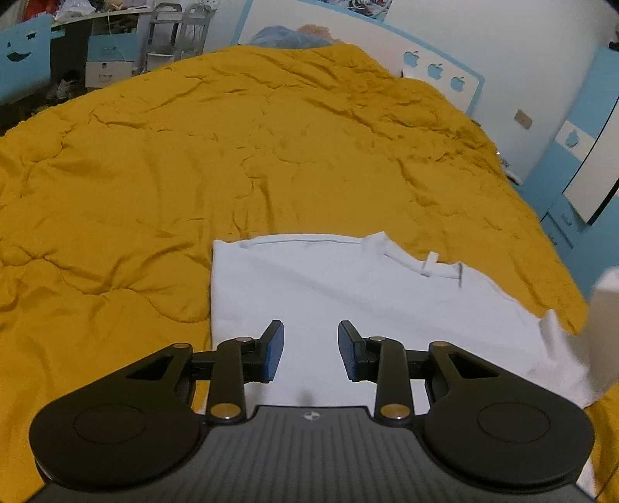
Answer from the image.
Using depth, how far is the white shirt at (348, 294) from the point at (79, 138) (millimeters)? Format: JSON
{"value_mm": 487}
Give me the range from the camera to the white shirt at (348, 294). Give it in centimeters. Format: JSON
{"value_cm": 30.7}
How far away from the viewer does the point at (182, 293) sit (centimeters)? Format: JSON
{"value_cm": 24.5}
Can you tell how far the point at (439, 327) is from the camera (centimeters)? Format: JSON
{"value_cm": 31.5}
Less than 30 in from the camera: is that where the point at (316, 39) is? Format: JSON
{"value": false}
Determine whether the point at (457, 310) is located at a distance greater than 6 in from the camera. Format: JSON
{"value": true}
